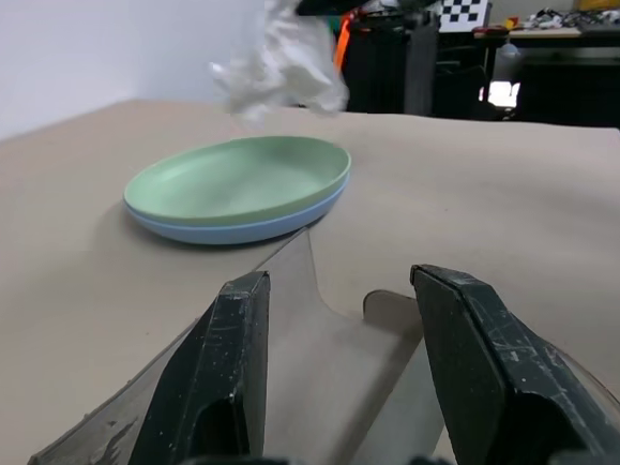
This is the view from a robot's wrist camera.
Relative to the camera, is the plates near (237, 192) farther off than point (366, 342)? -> Yep
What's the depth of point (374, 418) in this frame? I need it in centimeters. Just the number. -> 17.0
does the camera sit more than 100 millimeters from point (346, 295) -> Yep
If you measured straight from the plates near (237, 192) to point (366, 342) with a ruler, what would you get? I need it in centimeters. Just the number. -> 20.4
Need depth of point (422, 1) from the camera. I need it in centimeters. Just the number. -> 25.9
